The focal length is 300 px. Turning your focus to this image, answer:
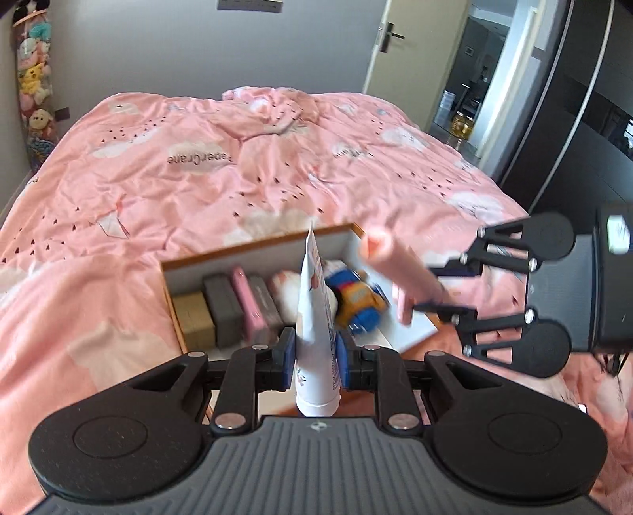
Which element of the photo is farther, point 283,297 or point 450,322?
point 283,297

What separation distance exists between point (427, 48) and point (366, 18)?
581 millimetres

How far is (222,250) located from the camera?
1.166 feet

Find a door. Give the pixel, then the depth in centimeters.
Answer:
[411,47], 177.1 centimeters

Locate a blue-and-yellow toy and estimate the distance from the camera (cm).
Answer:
[358, 303], 42.3 cm

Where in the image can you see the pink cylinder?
(395, 269)

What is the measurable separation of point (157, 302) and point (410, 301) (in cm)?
32.5

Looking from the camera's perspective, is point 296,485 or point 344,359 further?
point 344,359

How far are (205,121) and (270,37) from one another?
55.57 inches

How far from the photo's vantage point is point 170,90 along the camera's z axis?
1.575 meters

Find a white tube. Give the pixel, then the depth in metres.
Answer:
[316,317], 0.128 metres

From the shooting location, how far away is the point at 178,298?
1.140 feet

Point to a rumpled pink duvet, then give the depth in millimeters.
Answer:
(198, 166), 647 millimeters

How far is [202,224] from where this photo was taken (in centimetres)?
48.8

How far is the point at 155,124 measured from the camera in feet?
2.585

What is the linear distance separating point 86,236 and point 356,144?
844 mm

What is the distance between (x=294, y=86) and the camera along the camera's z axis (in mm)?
1887

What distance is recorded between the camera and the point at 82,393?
0.680ft

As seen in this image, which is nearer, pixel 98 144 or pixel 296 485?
pixel 296 485

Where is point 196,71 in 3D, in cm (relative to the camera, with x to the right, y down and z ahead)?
(-81.9, -129.4, 155.7)

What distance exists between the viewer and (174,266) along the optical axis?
326 millimetres

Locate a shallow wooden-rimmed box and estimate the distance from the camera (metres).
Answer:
[253,247], 0.381 metres

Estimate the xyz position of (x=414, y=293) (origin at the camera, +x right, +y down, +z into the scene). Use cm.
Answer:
(7.7, 2.4, 22.9)
